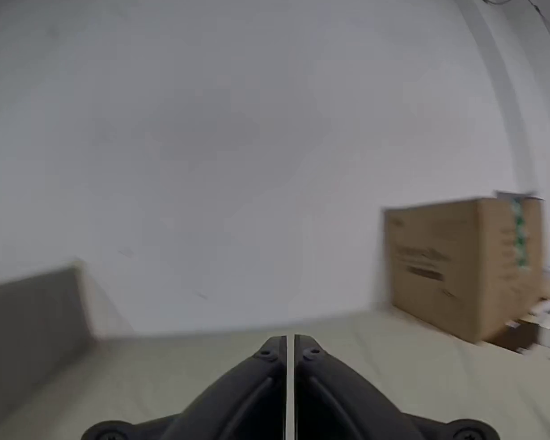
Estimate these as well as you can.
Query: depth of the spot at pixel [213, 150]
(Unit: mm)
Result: About 1107 mm from the camera.
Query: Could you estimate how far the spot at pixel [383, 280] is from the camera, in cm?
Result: The camera is 119.6 cm from the spot at pixel [383, 280].
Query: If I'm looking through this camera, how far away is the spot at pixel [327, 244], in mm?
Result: Roughly 1161 mm.
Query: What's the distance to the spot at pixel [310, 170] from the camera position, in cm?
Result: Close to 116.9 cm.
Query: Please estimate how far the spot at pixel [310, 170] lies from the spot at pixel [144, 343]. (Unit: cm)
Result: My estimate is 111.8 cm.
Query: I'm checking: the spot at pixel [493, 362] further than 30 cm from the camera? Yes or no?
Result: Yes
